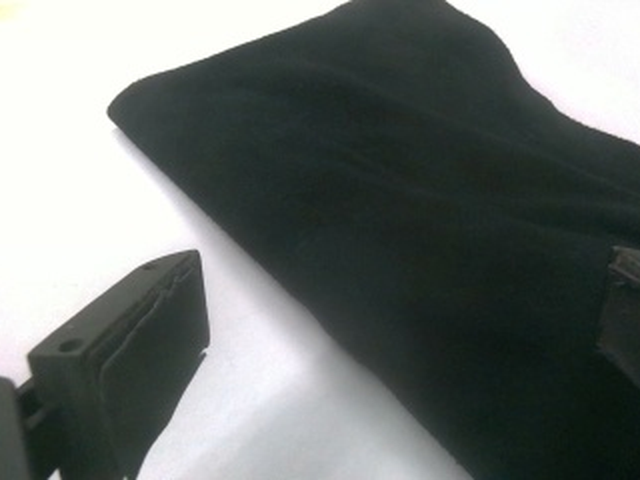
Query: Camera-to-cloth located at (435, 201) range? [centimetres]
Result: I'd estimate 18.0 cm.
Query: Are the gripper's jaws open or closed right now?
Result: open, spread apart
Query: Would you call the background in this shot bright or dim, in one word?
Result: bright
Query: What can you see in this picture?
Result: dark cloth, white surface, two gripper fingers
